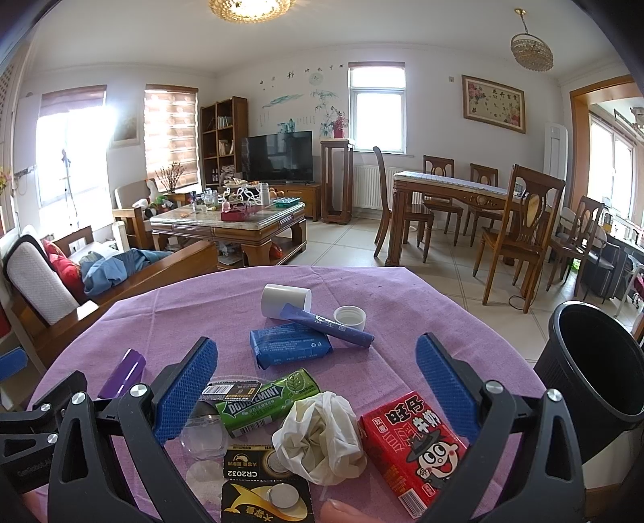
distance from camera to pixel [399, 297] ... 337 mm
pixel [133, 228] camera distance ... 2341 mm
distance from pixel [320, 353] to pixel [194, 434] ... 147 mm
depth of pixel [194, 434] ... 152 mm
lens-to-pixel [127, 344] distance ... 233 mm
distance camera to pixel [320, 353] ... 244 mm
